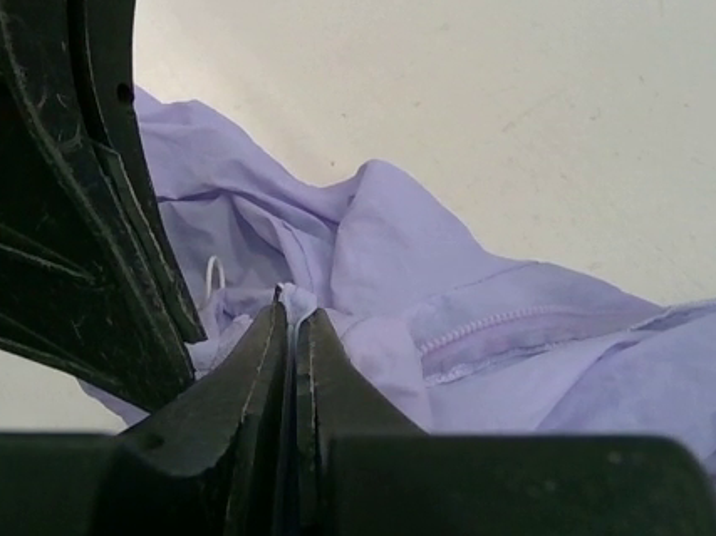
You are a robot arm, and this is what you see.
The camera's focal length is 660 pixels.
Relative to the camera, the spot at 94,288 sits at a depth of 15.0 cm.
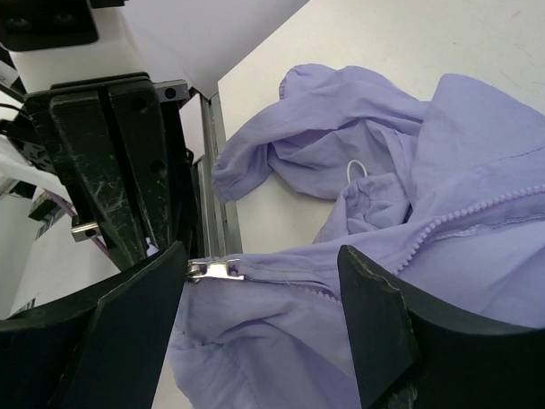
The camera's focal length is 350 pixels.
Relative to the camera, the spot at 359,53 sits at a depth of 43.7 cm.
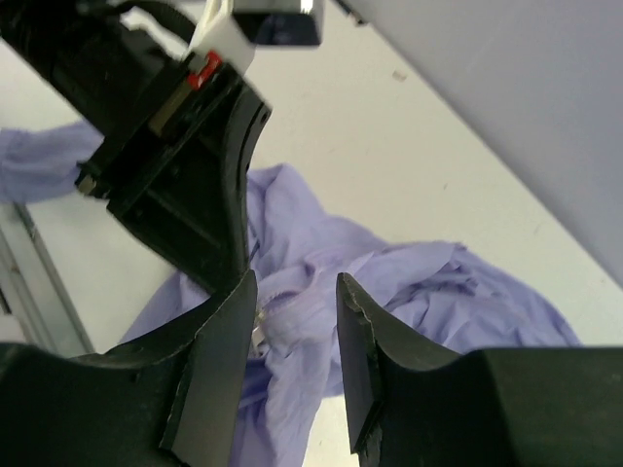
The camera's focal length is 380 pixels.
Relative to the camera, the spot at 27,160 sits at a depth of 38.5 cm.
